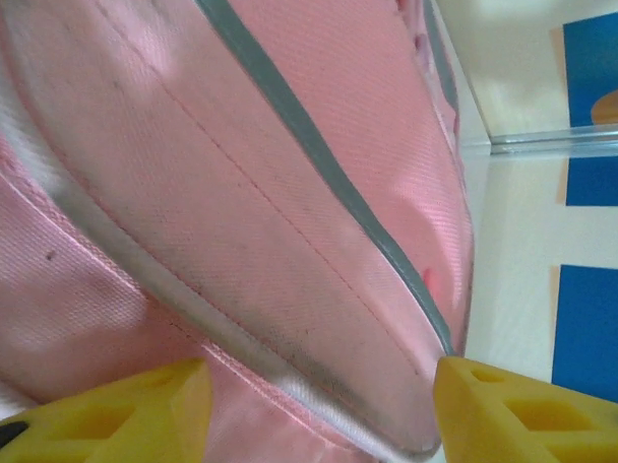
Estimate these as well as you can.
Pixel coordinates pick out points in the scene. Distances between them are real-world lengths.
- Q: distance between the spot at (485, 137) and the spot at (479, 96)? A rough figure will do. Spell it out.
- nine centimetres
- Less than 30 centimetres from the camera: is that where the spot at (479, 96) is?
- no
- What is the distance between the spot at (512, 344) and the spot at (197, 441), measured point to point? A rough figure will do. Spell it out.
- seventy-two centimetres
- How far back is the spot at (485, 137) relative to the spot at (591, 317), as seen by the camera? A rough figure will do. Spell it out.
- eleven centimetres
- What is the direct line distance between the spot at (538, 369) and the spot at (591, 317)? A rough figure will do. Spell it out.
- twelve centimetres
